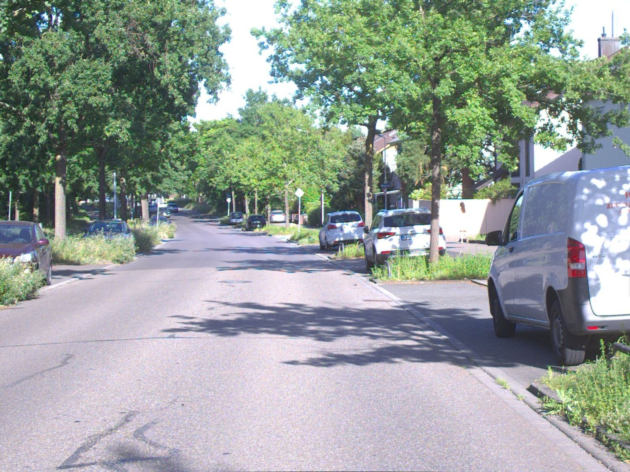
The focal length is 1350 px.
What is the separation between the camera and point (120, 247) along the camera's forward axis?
149ft

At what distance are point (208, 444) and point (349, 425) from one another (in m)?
1.23

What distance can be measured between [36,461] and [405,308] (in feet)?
44.3

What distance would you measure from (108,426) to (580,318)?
5080 mm

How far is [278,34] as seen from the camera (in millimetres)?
44578

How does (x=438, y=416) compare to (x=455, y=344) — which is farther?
(x=455, y=344)

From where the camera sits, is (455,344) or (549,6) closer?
(455,344)

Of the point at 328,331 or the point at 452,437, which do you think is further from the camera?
the point at 328,331

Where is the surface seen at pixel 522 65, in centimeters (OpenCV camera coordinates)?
(400, -326, 2594)

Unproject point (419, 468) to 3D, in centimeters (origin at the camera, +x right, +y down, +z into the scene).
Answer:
(63, 139, 812)

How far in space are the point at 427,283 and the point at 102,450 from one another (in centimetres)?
1985

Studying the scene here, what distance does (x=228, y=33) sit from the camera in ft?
155

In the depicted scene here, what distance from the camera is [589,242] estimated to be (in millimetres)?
12438

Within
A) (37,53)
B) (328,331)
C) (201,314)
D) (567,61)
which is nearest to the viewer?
(328,331)

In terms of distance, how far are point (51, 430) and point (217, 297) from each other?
15050mm

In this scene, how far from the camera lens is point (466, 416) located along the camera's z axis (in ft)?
33.6

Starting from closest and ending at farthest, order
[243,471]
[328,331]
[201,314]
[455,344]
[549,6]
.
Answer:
[243,471], [455,344], [328,331], [201,314], [549,6]

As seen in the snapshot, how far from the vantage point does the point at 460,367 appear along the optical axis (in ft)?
44.2

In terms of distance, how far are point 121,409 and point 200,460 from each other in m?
2.24

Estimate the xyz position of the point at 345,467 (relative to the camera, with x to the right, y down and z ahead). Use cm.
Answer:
(18, 137, 802)

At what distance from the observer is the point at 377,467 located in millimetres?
8254

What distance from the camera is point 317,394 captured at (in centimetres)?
1122

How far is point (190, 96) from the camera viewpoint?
42.6 metres
